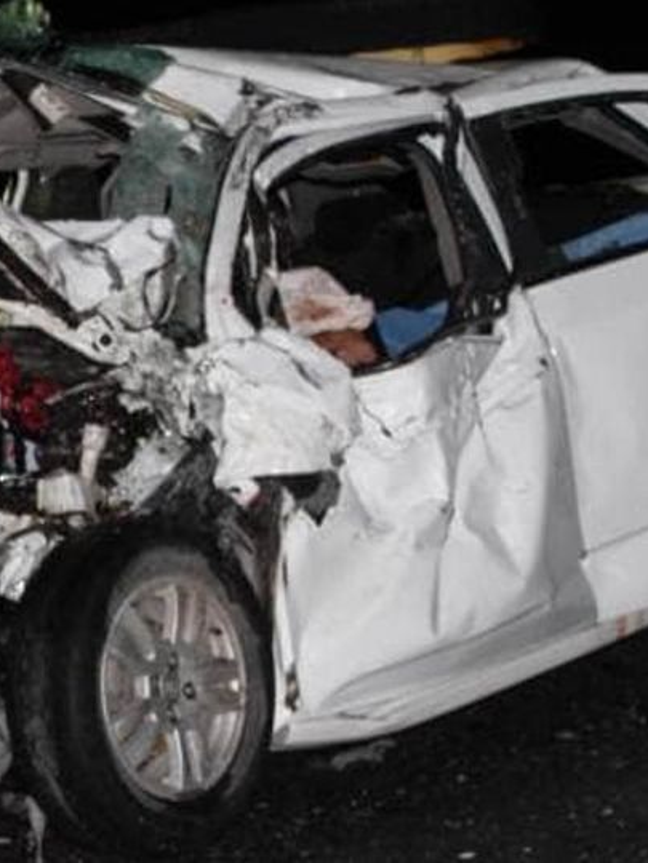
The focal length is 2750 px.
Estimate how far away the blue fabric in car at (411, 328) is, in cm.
679.1
